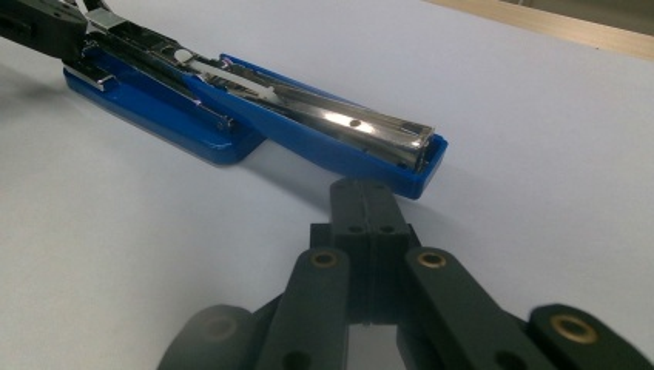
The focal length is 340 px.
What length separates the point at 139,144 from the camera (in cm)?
16.5

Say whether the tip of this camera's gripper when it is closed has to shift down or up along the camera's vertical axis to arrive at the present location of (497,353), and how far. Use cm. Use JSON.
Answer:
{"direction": "down", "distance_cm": 1.6}

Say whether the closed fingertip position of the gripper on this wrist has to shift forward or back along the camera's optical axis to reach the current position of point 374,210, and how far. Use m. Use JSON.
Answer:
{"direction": "back", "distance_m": 0.029}

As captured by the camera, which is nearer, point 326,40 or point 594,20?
point 326,40

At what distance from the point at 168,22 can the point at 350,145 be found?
8.34 inches

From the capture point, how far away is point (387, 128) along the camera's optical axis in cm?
11.6

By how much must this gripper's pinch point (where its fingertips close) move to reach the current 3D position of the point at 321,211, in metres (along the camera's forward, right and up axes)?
(0.028, -0.011, -0.005)

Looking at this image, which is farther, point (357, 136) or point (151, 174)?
point (151, 174)

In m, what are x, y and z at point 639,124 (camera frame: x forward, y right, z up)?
(0.178, 0.167, 0.032)

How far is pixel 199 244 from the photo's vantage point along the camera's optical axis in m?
0.130

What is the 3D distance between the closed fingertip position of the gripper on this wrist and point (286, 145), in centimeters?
4.3

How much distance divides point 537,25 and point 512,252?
10.40 inches

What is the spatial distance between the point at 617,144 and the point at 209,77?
0.661 ft

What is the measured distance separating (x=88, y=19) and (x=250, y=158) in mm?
120

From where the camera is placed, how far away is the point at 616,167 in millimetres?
158

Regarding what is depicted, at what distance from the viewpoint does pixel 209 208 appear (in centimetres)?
14.1

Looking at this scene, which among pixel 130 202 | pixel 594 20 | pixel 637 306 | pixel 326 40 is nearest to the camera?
pixel 637 306

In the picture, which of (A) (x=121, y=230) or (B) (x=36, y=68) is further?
(B) (x=36, y=68)

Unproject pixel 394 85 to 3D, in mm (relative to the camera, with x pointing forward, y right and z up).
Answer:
(200, 40, 59)

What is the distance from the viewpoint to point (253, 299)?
117 mm

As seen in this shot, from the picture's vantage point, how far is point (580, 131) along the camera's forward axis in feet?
0.571

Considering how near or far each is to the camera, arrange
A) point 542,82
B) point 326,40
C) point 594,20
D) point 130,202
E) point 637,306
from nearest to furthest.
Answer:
point 637,306, point 130,202, point 542,82, point 326,40, point 594,20

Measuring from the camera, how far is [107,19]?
17.7cm

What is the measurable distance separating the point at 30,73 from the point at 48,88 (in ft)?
0.081

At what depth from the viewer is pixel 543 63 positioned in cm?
21.6

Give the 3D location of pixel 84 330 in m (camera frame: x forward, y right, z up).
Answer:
(0.110, -0.080, -0.048)

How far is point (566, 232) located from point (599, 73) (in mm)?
138
